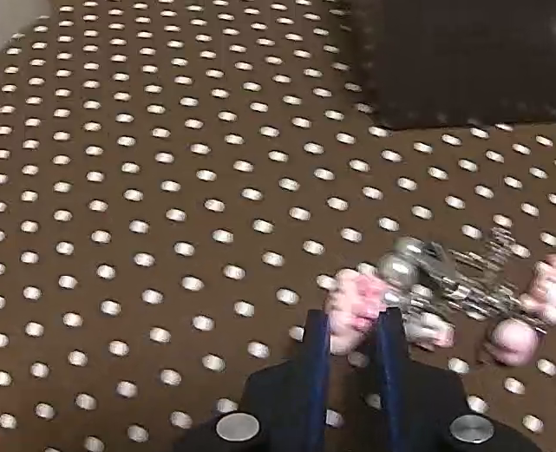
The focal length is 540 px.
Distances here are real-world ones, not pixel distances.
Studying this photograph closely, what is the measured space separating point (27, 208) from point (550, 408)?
165mm

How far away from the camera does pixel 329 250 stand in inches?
5.98

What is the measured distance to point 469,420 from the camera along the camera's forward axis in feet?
0.247

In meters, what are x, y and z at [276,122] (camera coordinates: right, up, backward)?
(-0.001, 0.035, -0.181)

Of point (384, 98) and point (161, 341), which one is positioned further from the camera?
point (384, 98)

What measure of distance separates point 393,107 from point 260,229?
60 millimetres

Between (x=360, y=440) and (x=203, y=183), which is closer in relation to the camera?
(x=360, y=440)

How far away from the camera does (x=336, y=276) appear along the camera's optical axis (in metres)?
0.147

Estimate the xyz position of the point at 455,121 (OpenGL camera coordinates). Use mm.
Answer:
(62, 36, -177)

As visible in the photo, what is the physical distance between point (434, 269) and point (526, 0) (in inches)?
3.31

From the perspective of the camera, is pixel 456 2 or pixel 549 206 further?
pixel 549 206

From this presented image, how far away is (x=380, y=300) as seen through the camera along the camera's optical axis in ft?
0.460

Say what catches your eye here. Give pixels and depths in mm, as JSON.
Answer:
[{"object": "pink charm", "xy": [356, 296], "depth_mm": 141}]

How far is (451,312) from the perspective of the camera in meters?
0.140

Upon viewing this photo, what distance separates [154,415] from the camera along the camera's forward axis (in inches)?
4.94

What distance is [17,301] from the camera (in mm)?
142

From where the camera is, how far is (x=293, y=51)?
0.203 meters

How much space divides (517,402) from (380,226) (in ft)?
0.212
